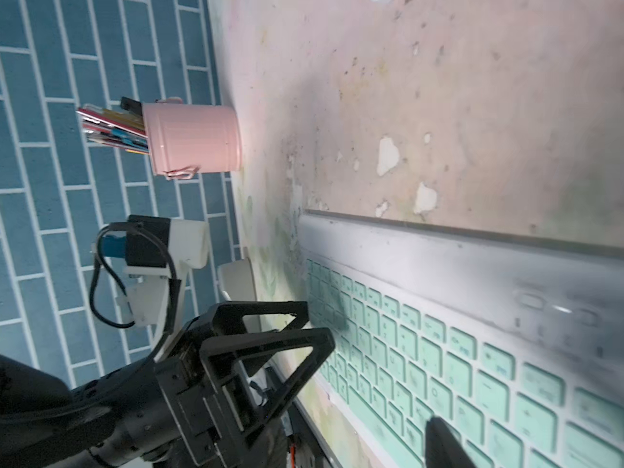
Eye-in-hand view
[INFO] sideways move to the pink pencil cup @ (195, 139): 21 centimeters left
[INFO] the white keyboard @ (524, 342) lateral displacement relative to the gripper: 6 centimeters right
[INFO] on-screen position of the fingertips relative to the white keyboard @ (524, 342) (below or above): below
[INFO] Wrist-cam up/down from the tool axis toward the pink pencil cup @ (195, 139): up
